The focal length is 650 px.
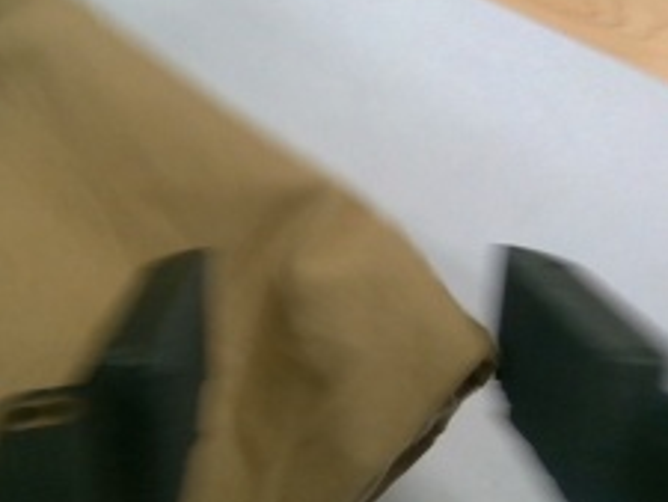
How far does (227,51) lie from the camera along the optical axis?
0.241m

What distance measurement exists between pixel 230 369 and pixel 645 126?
0.564ft

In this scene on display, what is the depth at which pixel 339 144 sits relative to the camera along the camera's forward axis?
0.709 ft

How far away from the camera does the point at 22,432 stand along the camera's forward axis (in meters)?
0.061

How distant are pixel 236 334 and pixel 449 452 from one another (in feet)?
0.198

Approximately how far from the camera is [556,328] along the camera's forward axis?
0.278ft

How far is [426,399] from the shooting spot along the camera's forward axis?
103 millimetres

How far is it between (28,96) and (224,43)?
0.282 ft

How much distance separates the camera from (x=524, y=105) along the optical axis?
23.1 centimetres

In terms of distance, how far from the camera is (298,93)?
230 mm

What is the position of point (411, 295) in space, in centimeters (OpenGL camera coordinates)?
(1.3, -0.8, -11.5)

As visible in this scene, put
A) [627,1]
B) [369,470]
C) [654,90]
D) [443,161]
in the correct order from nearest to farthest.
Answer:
[369,470], [443,161], [654,90], [627,1]

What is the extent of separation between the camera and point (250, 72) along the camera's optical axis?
0.235 m

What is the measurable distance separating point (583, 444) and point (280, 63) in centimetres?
19.0

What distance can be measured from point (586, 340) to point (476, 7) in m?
0.215

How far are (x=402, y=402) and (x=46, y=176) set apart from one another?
12.4cm

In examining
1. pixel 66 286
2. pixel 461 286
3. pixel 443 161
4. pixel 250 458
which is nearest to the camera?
pixel 250 458

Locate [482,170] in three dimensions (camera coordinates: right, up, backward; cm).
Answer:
(4.8, 2.6, -21.3)

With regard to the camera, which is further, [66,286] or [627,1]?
[627,1]

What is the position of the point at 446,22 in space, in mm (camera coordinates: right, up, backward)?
(44, 89, -257)

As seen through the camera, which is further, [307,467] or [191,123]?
[191,123]

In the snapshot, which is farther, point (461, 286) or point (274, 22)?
point (274, 22)

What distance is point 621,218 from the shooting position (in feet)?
0.670
